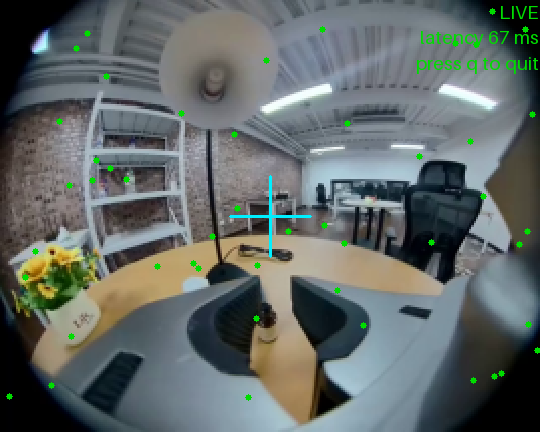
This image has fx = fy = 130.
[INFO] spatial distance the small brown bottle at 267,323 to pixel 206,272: 0.27 metres.
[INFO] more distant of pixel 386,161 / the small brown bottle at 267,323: Pixel 386,161.
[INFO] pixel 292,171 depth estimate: 5.04 metres.
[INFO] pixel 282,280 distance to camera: 0.31 metres.
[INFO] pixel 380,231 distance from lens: 1.70 metres.
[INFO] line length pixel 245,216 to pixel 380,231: 2.75 metres.
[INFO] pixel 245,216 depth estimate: 2.98 metres.
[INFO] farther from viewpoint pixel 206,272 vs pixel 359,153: Pixel 359,153.
